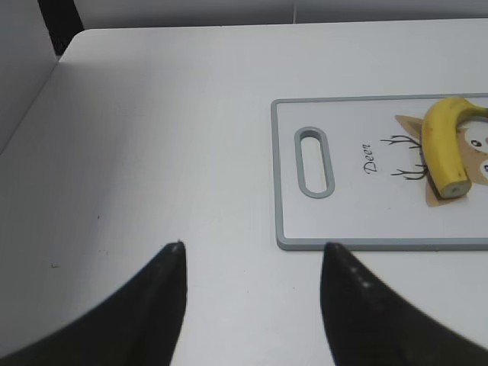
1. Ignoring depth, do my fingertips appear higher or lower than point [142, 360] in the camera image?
Higher.
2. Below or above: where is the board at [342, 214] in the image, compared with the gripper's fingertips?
Above.
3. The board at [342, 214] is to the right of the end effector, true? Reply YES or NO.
YES.
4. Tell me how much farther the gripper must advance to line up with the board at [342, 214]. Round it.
26 centimeters.
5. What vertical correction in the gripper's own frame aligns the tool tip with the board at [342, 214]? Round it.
11 centimeters down.
